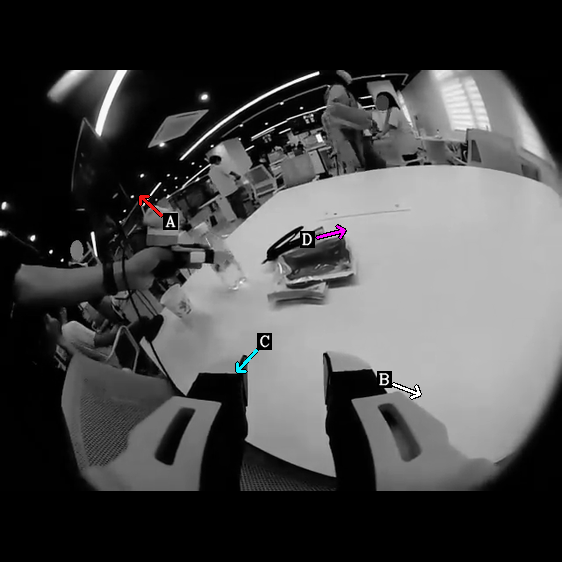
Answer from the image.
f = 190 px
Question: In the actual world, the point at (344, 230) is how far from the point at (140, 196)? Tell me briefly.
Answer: roughly 6329 mm

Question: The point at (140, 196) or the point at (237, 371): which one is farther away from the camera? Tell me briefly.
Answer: The point at (140, 196) is farther.

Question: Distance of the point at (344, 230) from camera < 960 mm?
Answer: Yes.

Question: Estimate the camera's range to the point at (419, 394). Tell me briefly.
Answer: Maybe 130 mm.

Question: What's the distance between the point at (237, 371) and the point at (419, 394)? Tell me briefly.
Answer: Around 191 mm, point to point.

